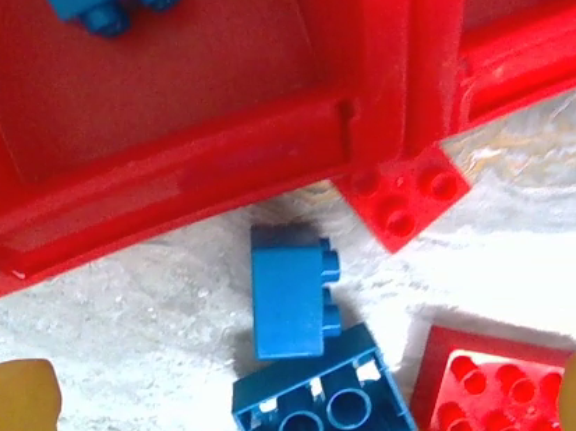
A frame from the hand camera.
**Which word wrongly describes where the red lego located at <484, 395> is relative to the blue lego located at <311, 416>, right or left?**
left

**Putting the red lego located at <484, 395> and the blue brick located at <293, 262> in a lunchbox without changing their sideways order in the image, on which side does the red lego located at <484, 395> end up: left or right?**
right

